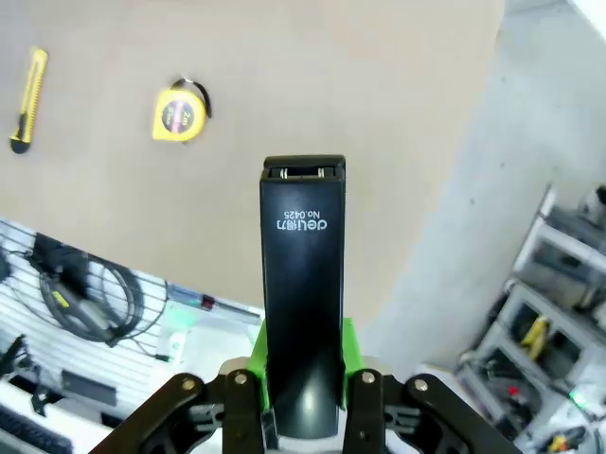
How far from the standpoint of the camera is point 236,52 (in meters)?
0.361

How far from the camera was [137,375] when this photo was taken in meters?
0.671

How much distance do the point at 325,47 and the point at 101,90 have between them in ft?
0.923

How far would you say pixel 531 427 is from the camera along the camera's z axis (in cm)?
108.6

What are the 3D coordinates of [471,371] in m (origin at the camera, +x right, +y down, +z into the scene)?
(0.920, 0.748, 1.635)

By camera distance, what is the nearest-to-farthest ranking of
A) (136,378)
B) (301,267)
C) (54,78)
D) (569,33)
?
(301,267) → (54,78) → (136,378) → (569,33)

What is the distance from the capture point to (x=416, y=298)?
1.627m

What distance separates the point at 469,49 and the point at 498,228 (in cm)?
141.6

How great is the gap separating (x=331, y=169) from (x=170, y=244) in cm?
37.5

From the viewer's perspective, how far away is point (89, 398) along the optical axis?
2.161 feet

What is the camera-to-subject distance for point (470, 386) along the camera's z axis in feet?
5.592

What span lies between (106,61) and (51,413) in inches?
31.99

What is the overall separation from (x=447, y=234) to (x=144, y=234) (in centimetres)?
142.3

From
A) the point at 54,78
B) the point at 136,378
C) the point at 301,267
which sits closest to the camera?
the point at 301,267

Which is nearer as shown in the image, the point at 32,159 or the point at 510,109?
the point at 32,159

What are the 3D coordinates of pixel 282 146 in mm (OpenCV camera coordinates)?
(-25, -108, 408)

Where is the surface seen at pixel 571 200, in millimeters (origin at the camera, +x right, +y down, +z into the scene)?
(1573, -201, 1581)

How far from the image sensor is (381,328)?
165.8 centimetres

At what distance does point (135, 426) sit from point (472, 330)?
2.021m

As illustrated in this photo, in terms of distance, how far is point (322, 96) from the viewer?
39.3 cm

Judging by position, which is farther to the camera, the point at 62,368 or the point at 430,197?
the point at 62,368

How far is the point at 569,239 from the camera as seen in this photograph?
131.8cm

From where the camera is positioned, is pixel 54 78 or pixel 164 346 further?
pixel 164 346
